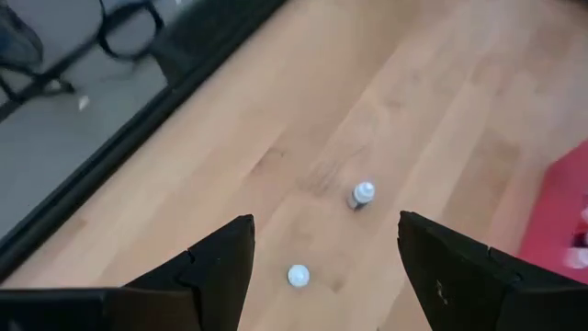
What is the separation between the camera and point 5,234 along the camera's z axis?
0.273 m

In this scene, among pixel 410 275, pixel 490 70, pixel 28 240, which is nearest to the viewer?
pixel 410 275

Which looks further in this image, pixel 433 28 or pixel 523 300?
pixel 433 28

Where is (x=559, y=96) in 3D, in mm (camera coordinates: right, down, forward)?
(327, -90, 365)

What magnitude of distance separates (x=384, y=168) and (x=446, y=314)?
0.823ft

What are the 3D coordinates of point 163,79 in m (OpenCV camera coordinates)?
(-0.157, -0.104, 0.347)

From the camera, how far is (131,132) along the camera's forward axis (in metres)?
0.308

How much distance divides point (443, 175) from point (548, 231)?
10.6cm

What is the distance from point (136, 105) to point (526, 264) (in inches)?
14.32

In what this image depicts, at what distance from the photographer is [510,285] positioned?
0.057 m

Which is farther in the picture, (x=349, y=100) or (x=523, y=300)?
(x=349, y=100)

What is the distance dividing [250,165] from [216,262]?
246 millimetres

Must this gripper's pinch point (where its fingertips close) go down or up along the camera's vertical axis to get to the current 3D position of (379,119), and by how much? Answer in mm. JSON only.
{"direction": "up", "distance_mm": 76}

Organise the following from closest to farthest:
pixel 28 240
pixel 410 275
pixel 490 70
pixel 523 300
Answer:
pixel 523 300 → pixel 410 275 → pixel 28 240 → pixel 490 70

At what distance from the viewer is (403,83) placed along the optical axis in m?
0.363

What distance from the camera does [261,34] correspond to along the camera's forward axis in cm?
38.4

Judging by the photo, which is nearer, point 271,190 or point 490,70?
point 271,190

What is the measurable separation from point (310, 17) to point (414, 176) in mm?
252

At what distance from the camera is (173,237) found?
0.281m

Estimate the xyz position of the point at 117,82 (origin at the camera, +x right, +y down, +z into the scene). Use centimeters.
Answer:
(-21.0, -10.1, 34.5)

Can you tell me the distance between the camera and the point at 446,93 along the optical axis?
360 millimetres

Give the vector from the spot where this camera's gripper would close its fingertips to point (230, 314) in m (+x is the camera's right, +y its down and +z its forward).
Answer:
(-0.028, 0.020, -0.031)

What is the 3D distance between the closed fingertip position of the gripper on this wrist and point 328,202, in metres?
0.195

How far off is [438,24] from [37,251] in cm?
52.7

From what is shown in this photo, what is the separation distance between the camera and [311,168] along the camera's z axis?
31.5 centimetres

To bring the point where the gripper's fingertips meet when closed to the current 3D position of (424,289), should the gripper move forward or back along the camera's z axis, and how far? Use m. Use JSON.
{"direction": "back", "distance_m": 0.022}

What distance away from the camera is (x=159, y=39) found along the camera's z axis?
0.373m
